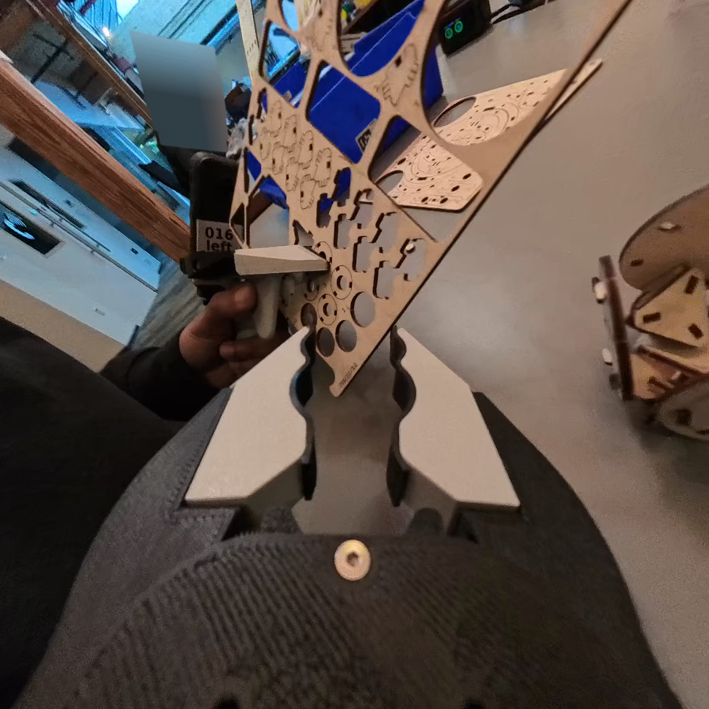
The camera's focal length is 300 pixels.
<question>Of the half-built wooden model at pixel (660, 307) and the grey table at pixel (537, 268), which one is farther from the camera?</question>
<answer>the grey table</answer>
<question>Looking from the camera, how much further away is the spot at pixel (267, 273) than the spot at pixel (91, 590) (millimeters)?</question>
<answer>127 millimetres</answer>
<question>Roughly how far is the half-built wooden model at pixel (660, 307) from the grey table at pixel (537, 268) in the actual scene (millimeters)?</question>
<answer>82 millimetres</answer>
